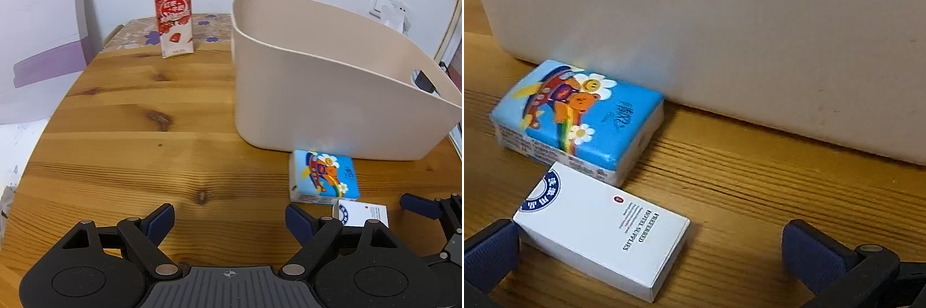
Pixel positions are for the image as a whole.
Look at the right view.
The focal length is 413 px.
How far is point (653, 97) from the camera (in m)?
0.177
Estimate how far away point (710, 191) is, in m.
0.169
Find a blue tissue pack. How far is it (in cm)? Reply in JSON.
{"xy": [578, 118], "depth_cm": 16.7}
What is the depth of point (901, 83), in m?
0.135
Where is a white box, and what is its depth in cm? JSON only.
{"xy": [605, 234], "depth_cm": 13.9}
